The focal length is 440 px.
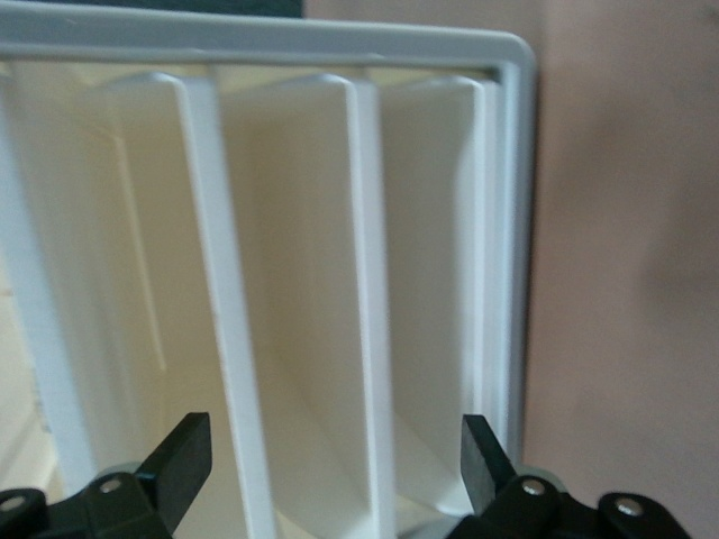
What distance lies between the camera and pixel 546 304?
0.224 m

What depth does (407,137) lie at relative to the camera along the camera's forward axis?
0.283 meters

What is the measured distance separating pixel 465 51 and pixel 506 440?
0.680 feet

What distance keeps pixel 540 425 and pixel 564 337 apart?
0.186ft

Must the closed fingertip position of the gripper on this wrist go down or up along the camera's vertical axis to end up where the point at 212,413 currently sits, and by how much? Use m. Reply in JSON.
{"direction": "down", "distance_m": 0.079}

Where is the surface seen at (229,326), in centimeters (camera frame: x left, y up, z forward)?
(5.3, -2.1, 17.4)

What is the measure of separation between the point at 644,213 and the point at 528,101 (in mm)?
79

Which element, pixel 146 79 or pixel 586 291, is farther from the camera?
pixel 586 291

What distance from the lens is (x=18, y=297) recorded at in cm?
15.0

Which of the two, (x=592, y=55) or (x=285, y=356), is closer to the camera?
(x=592, y=55)

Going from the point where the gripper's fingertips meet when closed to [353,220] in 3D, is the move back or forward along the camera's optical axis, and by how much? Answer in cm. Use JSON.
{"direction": "forward", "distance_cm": 4.6}

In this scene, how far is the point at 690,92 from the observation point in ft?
0.488

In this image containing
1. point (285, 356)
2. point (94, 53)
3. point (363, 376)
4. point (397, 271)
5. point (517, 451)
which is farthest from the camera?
point (285, 356)

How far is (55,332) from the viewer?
0.157 metres

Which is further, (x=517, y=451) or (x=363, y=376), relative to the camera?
(x=517, y=451)

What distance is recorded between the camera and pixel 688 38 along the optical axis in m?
0.147

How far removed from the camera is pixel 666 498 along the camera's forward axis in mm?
176

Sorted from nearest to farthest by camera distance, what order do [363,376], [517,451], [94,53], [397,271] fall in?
[94,53] < [363,376] < [517,451] < [397,271]

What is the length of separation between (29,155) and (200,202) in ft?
0.190

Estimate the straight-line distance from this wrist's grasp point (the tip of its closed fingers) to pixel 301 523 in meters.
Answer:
0.156

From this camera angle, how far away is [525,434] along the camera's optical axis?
252 mm

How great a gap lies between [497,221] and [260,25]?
14.3cm

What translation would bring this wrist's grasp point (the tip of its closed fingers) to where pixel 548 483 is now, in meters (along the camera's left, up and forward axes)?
(-0.056, 0.011, -0.058)

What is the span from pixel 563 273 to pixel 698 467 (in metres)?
0.092

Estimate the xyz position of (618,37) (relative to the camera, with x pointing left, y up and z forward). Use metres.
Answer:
(-0.100, 0.093, 0.169)

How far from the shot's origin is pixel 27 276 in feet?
0.490

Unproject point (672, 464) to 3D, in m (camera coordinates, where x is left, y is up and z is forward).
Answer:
(-0.123, -0.076, 0.172)
